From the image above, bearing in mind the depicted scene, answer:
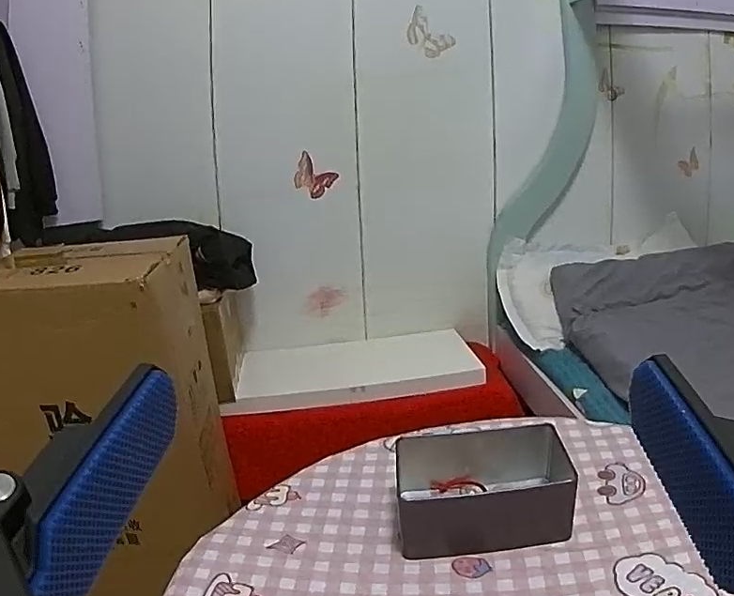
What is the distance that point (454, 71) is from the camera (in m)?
1.532

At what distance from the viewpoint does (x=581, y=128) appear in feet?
5.220

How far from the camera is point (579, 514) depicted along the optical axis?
0.472 m

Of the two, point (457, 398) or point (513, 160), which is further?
point (513, 160)

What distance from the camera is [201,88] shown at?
1.472 metres

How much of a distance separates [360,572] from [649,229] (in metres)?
1.654

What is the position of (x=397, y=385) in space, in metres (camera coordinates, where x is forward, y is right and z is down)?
(1.458, 0.075, 0.221)

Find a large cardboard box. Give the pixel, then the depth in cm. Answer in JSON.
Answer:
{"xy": [91, 374], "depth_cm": 93.0}

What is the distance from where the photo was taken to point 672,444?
0.091 metres

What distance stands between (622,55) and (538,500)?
5.194 ft

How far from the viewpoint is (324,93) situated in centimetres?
151.7

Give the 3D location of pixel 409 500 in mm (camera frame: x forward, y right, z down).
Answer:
(430, 31, 158)

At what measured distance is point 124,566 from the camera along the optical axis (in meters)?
1.062

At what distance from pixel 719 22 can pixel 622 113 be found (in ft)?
1.706

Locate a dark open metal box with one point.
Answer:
(485, 492)

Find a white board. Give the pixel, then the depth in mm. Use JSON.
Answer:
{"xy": [366, 369], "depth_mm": 1544}

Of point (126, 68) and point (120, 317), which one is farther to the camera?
point (126, 68)

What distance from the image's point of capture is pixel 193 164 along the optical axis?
1533 mm

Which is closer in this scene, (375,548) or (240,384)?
(375,548)

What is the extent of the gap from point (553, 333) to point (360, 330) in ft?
1.868
